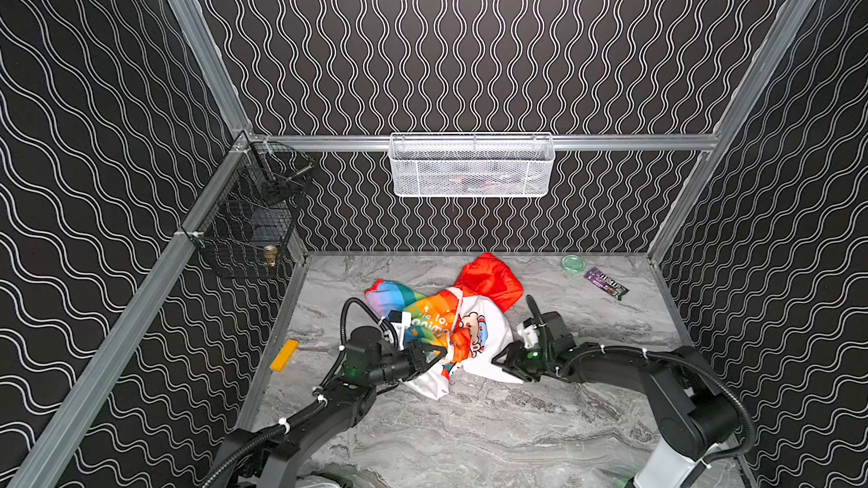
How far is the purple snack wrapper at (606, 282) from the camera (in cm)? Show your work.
Physical size ~ 13.0 cm
Opposite edges: (587, 270), (625, 294)
Apparent size = sqrt((625 - 587)**2 + (294 - 270)**2) = 45 px
Focal length ~ 370 px
Depth = focal length * physical size / apparent size = 370 * 13.0 / 45 = 106.9 cm
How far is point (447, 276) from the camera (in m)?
1.17
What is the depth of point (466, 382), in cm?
94.4
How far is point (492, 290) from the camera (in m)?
1.13
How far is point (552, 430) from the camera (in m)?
0.87
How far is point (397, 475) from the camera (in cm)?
81.0
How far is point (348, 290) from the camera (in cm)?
113.2
